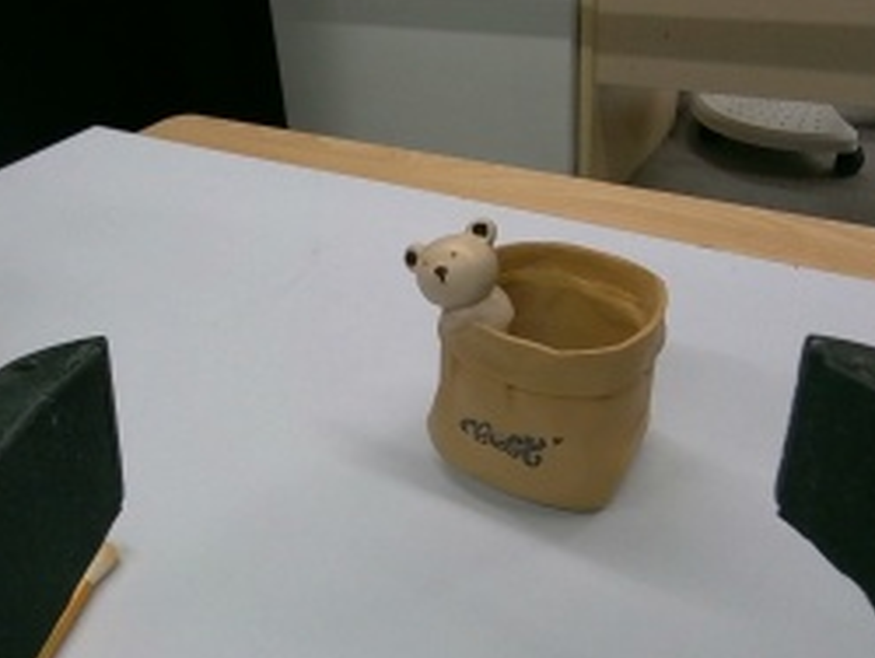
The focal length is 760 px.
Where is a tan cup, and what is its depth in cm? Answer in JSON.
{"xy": [537, 418], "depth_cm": 25.7}
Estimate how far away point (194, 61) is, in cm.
163.8
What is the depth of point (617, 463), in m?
0.27
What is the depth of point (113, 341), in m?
0.41
